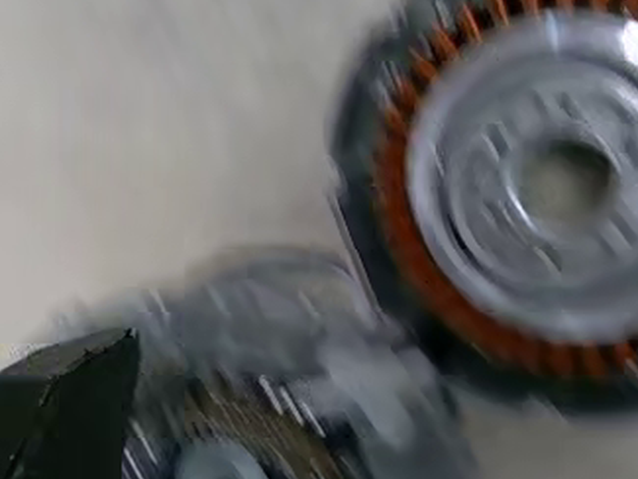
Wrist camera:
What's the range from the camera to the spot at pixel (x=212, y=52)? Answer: 7 inches
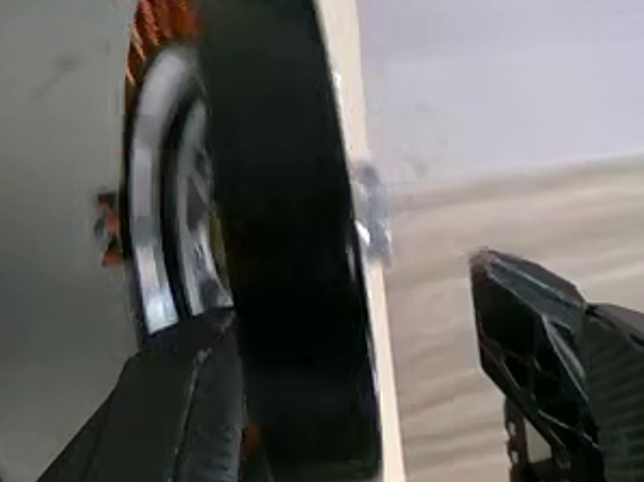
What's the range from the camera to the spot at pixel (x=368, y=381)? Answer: 4 inches
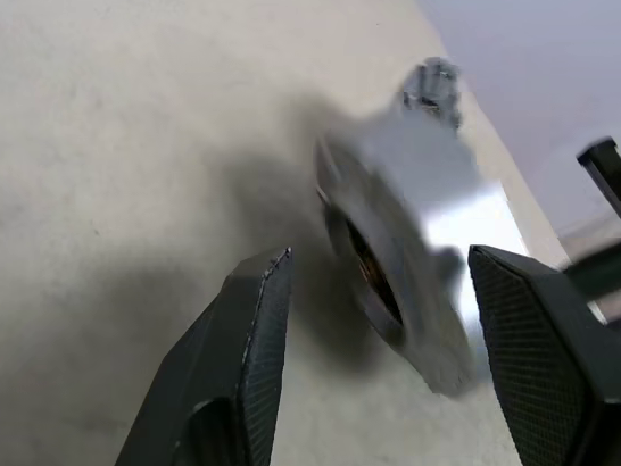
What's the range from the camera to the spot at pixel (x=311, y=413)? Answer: 6 inches
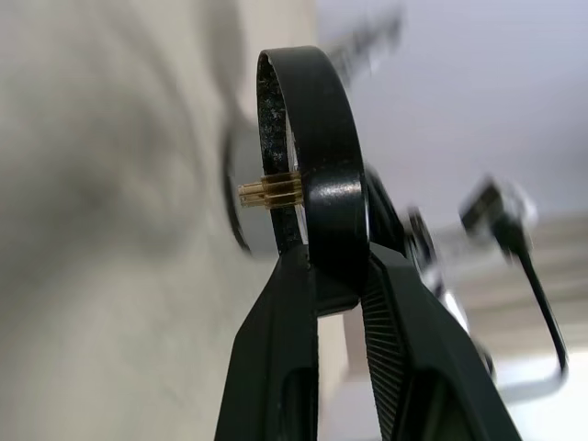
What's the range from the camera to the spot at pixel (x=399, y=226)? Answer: 11 inches
